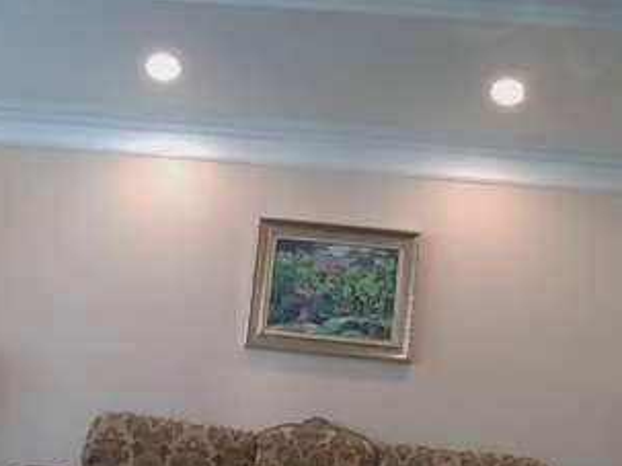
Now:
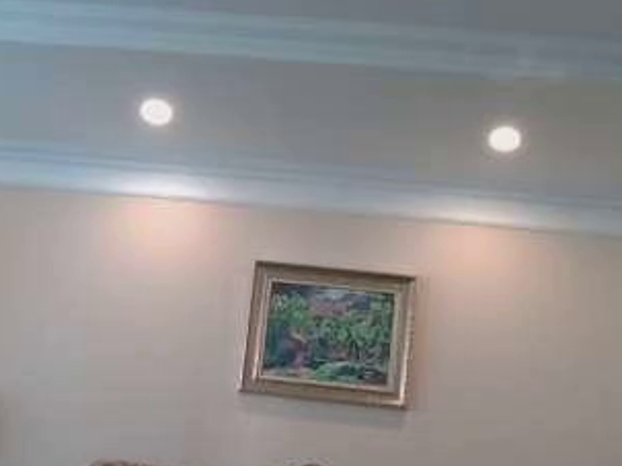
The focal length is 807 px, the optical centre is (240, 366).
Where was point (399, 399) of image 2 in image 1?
[402, 353]
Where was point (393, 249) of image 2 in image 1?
[396, 206]
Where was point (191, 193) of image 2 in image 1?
[196, 152]
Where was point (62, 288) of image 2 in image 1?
[69, 245]
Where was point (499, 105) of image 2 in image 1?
[503, 55]
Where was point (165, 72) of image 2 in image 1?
[171, 24]
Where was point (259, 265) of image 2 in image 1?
[263, 222]
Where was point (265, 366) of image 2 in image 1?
[270, 321]
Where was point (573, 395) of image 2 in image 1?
[576, 348]
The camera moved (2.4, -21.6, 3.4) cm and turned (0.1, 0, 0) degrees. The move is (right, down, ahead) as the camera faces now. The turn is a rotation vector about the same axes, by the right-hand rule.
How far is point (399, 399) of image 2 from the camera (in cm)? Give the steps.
Match in image 1: (402, 353)
Lens distortion: small
Without the rotation = (402, 353) rotated by (-0.1, 0, 0) degrees = (402, 354)
Disparity in y = 354 - 399 = -45 px
Pixels from centre = 354 - 366 = -12 px
Depth = (focal length * move down - pixels from centre * move ahead) / disparity = (807 * (-21.6) - (-12) * 3.4) / (-45) = (-17431.2 - (-40.8)) / (-45) = -17390.4 / (-45) = 386.5 cm
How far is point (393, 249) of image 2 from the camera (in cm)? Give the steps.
Match in image 1: (396, 206)
Lens distortion: small
Without the rotation = (396, 206) rotated by (-0.1, 0, 0) degrees = (396, 207)
Disparity in y = 207 - 249 = -42 px
Pixels from centre = 207 - 366 = -159 px
Depth = (focal length * move down - pixels from centre * move ahead) / disparity = (807 * (-21.6) - (-159) * 3.4) / (-42) = (-17431.2 - (-540.6)) / (-42) = -16890.6 / (-42) = 402.2 cm
